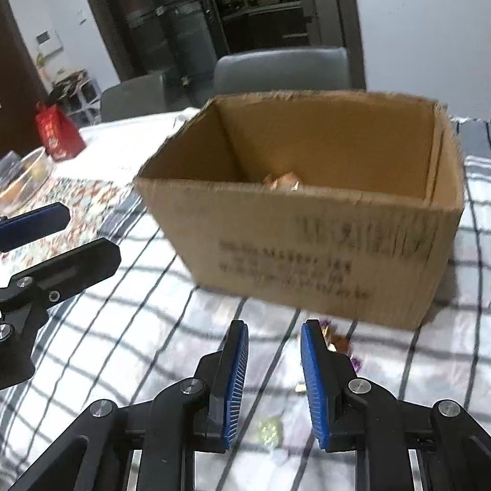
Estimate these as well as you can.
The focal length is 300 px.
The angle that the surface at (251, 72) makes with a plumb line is 32 deg.
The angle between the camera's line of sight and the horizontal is 46 deg.
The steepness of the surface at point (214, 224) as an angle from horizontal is 89 deg.
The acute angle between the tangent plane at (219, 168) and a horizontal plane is 88 deg.
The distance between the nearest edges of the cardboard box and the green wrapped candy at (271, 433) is 9.7 centimeters.
